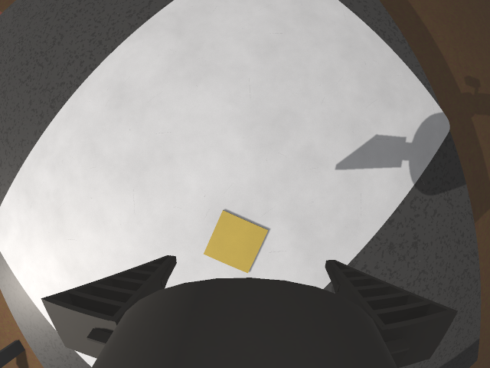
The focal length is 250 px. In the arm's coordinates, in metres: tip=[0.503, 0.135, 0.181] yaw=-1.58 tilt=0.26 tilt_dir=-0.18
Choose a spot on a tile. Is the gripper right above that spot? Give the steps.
Tile: pixel (235, 241)
Spot straight below the gripper: (246, 229)
Gap right in the image ≈ -0.011 m
Gap up in the image ≈ -0.013 m
Image right, in the arm's axes = (cos(yaw), sin(yaw)) = (cos(-1.58), sin(-1.58)) = (-0.009, -1.000)
Image up, in the arm's axes = (-sin(yaw), cos(yaw)) = (1.000, -0.009)
Move = gap right · image right + gap up · image up = -0.011 · (-0.009, -1.000) + (-0.013) · (1.000, -0.009) = (-0.013, 0.011) m
Target = tip + move = (0.503, 0.135) + (-0.013, 0.011) = (0.490, 0.146) m
Length of the move = √((-0.013)² + 0.011²) = 0.017 m
Lined up (within 0.02 m)? 0.017 < 0.02, so yes
